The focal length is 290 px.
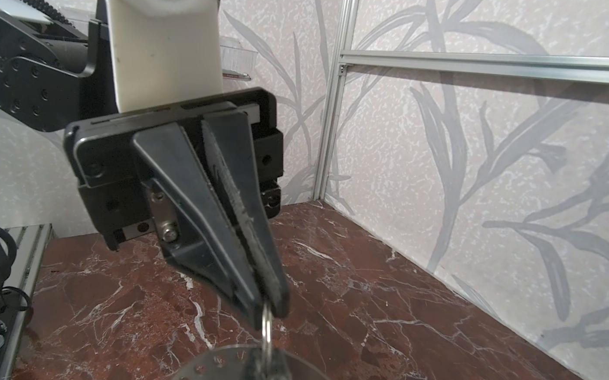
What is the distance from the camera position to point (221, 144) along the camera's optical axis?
0.116 metres

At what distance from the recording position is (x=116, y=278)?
0.471m

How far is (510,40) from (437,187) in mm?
270

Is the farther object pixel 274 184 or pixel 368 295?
pixel 368 295

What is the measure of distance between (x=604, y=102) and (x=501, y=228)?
8.66 inches

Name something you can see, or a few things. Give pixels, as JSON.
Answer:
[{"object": "keyring", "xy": [267, 330]}]

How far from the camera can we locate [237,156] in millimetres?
114

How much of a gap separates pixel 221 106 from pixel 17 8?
7.55 inches

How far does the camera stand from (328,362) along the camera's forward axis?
41.4 cm

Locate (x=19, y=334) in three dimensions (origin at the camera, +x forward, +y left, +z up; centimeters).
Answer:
(34.3, 38.9, -18.6)

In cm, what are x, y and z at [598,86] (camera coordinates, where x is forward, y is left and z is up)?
(48.0, -40.5, 13.6)

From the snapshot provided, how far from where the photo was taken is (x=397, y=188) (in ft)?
2.472

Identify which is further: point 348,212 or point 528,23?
point 348,212

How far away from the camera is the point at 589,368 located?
0.506 m

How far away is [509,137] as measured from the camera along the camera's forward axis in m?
0.568

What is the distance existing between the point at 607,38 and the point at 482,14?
179mm

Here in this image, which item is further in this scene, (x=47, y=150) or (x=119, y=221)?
(x=47, y=150)

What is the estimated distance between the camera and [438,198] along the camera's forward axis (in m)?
0.676
